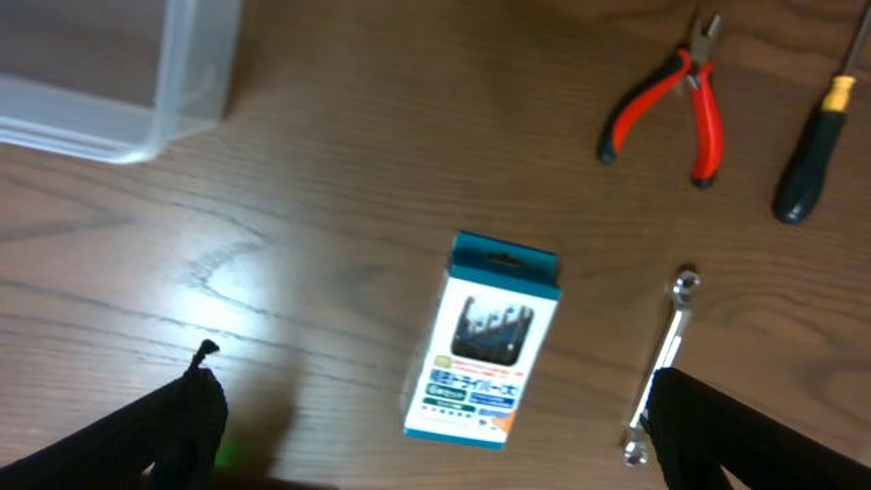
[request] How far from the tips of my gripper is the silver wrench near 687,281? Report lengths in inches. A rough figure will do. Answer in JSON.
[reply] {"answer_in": 12}
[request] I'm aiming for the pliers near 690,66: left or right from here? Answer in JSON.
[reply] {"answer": "right"}
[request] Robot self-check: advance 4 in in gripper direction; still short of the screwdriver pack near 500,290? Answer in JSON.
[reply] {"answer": true}
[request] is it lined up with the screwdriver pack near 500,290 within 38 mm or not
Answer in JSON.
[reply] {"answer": false}
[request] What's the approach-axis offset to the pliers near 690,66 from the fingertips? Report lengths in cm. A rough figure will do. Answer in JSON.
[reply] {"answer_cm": 23}
